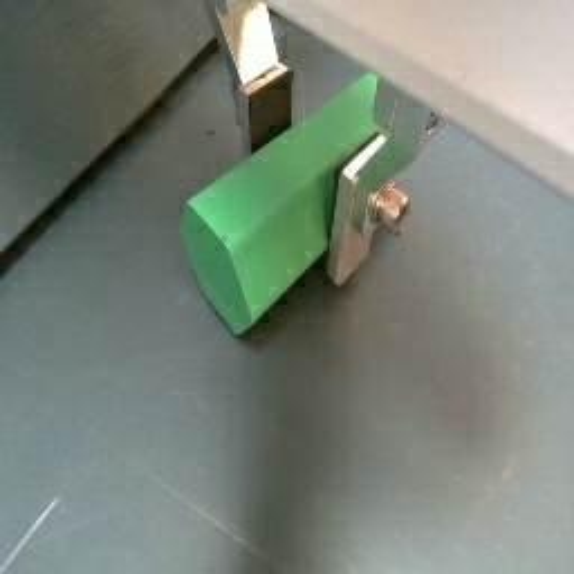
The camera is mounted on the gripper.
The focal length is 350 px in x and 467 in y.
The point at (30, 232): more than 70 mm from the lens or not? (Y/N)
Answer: Y
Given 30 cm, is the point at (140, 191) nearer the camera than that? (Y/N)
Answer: Y
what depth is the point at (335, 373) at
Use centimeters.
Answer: 13 cm
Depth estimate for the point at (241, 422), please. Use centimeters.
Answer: 12 cm
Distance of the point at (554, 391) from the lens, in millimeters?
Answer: 129 mm
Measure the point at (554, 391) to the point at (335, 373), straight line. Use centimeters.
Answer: 8 cm
